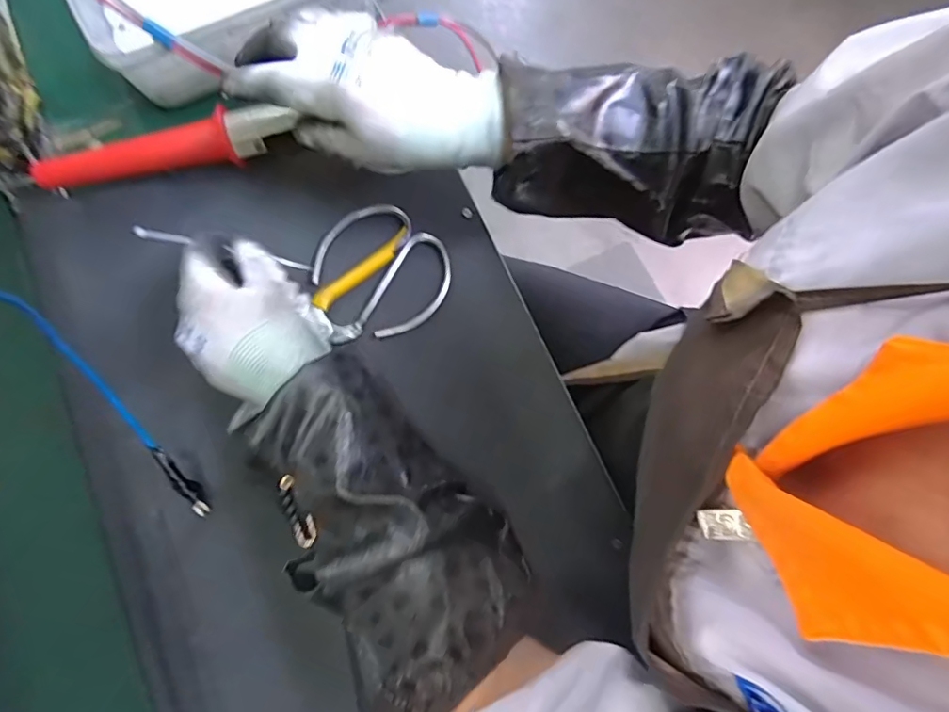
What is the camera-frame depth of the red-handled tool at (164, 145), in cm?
40.3
